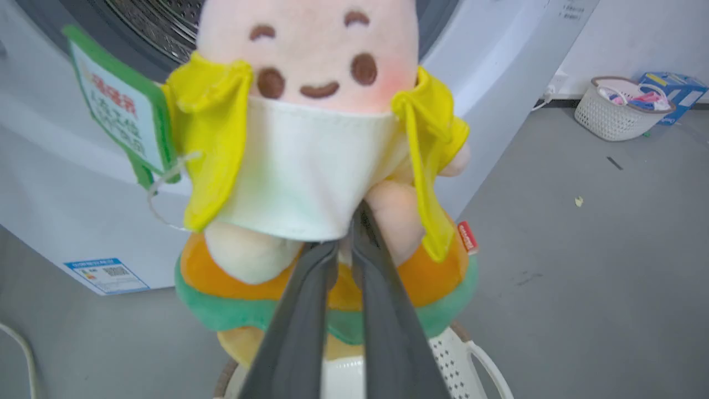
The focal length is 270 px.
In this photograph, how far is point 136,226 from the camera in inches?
12.69

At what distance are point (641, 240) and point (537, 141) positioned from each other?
0.40 meters

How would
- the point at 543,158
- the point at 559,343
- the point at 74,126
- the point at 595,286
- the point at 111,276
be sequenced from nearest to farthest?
the point at 74,126 → the point at 111,276 → the point at 559,343 → the point at 595,286 → the point at 543,158

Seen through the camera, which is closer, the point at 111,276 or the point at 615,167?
the point at 111,276

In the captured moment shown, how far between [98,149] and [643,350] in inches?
35.56

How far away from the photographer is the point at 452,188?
40.4cm

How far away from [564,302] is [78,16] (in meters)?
0.80

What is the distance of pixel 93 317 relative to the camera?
42.9 centimetres

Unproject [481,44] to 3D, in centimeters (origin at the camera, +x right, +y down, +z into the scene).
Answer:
(12.9, -14.7, 26.2)

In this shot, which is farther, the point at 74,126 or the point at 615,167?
the point at 615,167

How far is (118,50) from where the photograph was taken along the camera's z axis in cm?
21.2

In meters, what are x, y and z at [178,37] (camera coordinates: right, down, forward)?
(-0.181, -0.162, 0.277)

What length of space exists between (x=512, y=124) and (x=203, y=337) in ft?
1.81

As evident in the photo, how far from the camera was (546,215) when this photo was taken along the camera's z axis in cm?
68.9

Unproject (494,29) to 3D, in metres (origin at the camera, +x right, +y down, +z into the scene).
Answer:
(0.138, -0.157, 0.253)

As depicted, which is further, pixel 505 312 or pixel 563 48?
pixel 505 312

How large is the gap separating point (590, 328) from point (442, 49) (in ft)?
1.98

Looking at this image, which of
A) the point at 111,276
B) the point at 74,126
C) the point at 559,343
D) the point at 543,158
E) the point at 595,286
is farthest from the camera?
the point at 543,158

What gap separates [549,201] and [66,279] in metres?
1.09

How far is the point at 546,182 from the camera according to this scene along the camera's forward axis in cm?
77.5

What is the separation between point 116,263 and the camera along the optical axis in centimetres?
36.7

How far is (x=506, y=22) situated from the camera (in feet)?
0.82

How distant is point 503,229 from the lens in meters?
0.65
